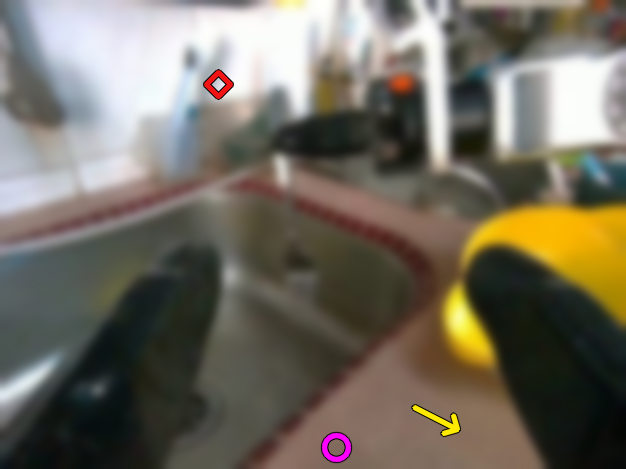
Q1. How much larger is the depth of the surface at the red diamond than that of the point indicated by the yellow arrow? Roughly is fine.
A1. Around 14 inches, I think.

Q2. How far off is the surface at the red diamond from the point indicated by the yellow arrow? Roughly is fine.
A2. Looks like 21 inches.

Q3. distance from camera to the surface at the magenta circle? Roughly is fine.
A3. The surface at the magenta circle sits about 8 inches away.

